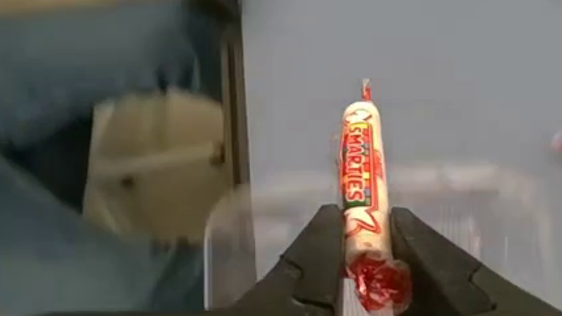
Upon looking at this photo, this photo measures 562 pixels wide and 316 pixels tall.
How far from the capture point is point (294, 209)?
12.04 inches

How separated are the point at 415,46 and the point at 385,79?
0.031m

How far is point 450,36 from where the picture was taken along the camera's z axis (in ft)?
0.929

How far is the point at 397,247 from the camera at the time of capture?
89 millimetres

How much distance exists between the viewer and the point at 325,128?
30.6 centimetres

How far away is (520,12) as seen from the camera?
10.56 inches

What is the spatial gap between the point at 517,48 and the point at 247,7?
0.670 feet

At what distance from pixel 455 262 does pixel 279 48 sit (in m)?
0.278

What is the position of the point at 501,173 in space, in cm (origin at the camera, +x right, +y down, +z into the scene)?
(14.1, 1.0, 25.9)

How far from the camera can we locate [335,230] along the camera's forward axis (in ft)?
0.288

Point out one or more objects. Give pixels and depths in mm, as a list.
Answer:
- candy stick [361,167]: 109 mm

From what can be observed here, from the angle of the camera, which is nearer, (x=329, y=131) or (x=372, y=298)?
(x=372, y=298)

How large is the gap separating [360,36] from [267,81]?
0.077 m

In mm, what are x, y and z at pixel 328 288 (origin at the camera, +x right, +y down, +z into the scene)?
(7, 20, 64)

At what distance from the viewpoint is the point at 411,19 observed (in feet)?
0.966

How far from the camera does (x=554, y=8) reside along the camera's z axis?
0.261 metres

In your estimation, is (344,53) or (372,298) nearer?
(372,298)

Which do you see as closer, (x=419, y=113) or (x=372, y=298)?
(x=372, y=298)
